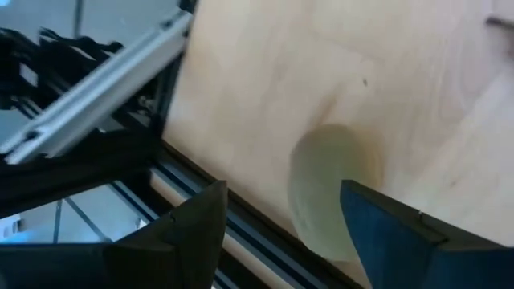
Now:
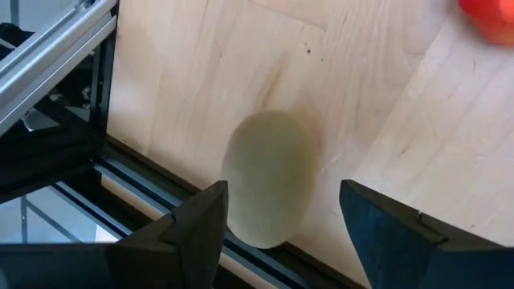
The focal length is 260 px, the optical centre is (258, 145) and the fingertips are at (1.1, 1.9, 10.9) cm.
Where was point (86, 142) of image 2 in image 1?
[145, 145]
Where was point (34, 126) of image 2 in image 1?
[106, 128]
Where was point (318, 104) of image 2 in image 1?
[373, 129]
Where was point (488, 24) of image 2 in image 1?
out of view
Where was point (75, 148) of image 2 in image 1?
[135, 150]
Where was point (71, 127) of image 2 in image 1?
[134, 131]
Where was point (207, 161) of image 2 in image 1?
[255, 171]
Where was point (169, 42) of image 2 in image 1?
[232, 64]
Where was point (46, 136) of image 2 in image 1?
[114, 138]
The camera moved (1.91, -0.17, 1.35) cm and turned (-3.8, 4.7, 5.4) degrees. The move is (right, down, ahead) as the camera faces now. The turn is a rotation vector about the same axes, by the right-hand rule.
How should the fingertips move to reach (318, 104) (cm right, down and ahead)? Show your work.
Match in image 1: (373, 129)
Lens distortion: small
With the camera's turn undone = (373, 129) rotated by (3.8, -4.7, -5.4) degrees = (346, 103)
Shift in x = 346 − 318 = 28 px
Pixels from centre = 346 − 258 = 88 px
Depth = (focal length × move right − pixels from centre × move ahead) / shift = (260 × 1.91 − 88 × 1.35) / 28 = (496.6 − 118.8) / 28 = 377.8 / 28 = 13.5 cm
Right of the camera = (x − centre x) × depth / focal length = (318 − 258) × 13.5 / 260 = 3.1 cm
Down from the camera = (y − centre y) × depth / focal length = (104 − 145) × 13.5 / 260 = -2.1 cm
Offset = (right, down, depth) − fingertips = (3.1, -2.1, 13.5) − (1.1, 1.9, 10.9) = (2.0, -4.0, 2.6) cm
Between the fingers? no
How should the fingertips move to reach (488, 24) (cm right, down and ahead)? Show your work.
Match in image 1: out of view, so can't triangulate
Estimated depth ≈ 9.9 cm
Right of the camera ≈ 8.9 cm
Down from the camera ≈ -4.7 cm
Offset = (right, down, depth) − fingertips = (8.9, -4.7, 9.9) − (1.1, 1.9, 10.9) = (7.8, -6.6, -1.0) cm
Between the fingers? no
